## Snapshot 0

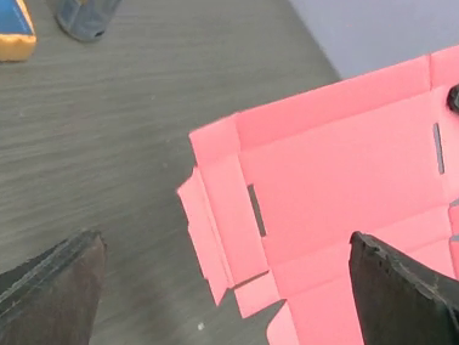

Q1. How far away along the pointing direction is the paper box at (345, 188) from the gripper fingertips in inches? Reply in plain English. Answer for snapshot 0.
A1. 4.0 inches.

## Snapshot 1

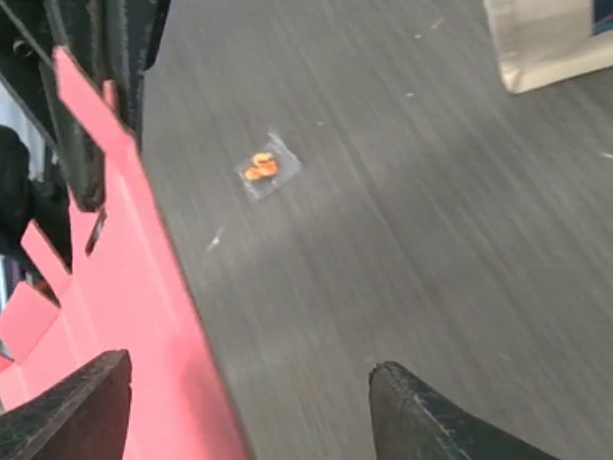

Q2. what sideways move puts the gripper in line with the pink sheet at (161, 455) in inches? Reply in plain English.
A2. Looks like 1.1 inches left.

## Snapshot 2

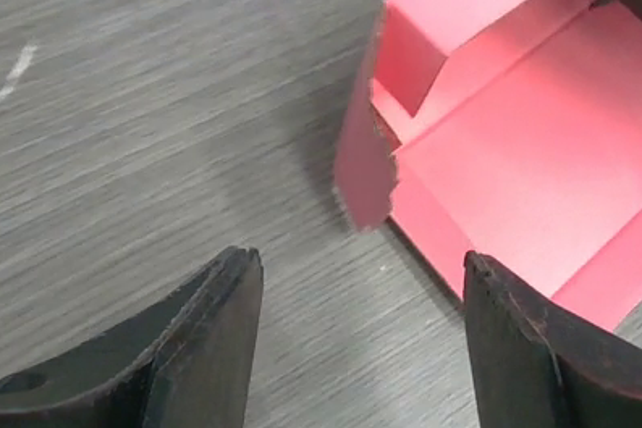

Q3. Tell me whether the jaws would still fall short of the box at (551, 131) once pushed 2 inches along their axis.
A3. Yes.

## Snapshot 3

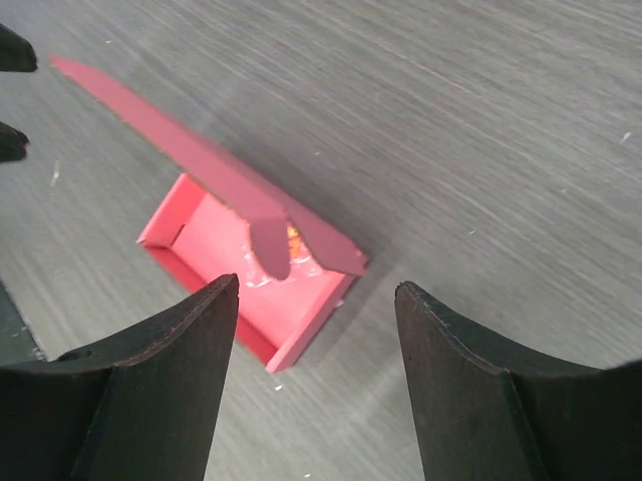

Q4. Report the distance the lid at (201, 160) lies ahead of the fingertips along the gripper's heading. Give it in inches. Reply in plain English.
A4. 1.1 inches or so.

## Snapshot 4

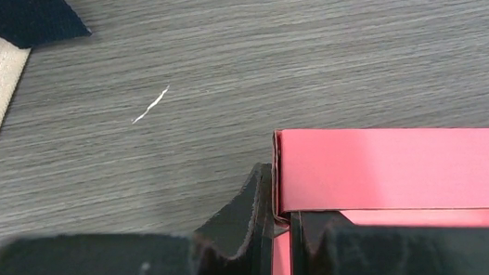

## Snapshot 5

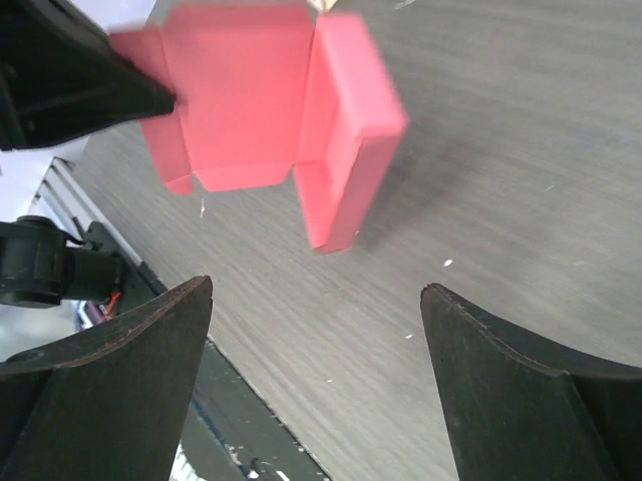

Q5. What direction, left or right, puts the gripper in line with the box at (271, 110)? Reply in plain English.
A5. Left, no doubt.

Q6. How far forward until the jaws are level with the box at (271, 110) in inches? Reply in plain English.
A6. Roughly 5.4 inches.

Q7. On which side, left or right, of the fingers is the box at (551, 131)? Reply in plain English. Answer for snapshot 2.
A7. Right, I think.

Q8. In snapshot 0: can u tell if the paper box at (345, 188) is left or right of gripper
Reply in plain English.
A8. Pretty sure it's right.

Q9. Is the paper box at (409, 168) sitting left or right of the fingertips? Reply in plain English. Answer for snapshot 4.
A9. That's right.

